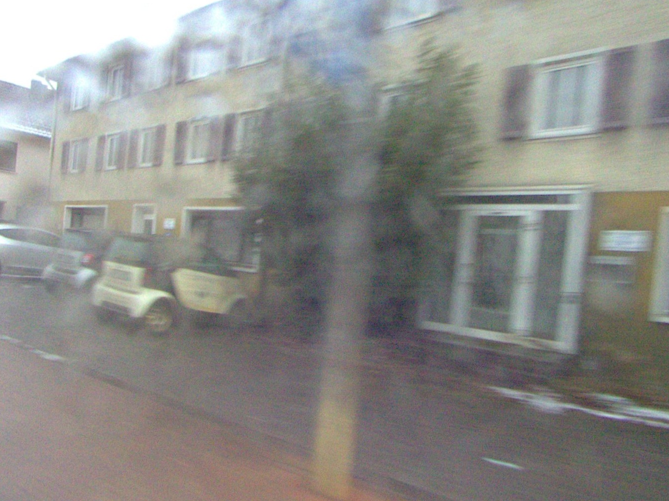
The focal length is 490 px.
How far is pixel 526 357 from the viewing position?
772 cm

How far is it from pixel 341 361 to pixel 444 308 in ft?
12.9

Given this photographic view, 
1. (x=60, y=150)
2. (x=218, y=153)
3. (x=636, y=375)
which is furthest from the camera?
(x=60, y=150)

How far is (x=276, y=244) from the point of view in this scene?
913 centimetres

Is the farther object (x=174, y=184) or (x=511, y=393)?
(x=174, y=184)

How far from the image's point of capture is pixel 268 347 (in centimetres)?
794

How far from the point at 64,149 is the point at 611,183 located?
18.7 m

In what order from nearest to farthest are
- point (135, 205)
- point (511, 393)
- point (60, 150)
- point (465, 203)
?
point (511, 393), point (465, 203), point (135, 205), point (60, 150)

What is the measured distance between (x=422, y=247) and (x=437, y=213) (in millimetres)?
1225

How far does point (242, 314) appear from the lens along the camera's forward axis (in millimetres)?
9116

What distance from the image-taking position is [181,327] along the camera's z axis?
8510mm

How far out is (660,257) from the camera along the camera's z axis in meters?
7.45

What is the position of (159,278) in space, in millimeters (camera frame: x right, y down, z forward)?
(-2753, 433, 7560)

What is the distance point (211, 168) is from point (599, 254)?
9648mm

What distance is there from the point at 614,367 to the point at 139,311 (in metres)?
7.26

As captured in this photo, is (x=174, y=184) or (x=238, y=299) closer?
(x=238, y=299)

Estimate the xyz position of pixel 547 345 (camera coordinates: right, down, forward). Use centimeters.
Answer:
(328, 143, 776)

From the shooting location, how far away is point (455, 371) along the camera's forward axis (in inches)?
275

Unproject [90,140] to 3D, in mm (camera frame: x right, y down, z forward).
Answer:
(-9029, -3923, 17897)

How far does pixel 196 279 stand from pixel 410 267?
3533 millimetres

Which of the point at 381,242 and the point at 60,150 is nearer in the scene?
the point at 381,242

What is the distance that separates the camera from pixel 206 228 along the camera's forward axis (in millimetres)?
13934

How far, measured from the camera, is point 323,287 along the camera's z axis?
7841 millimetres
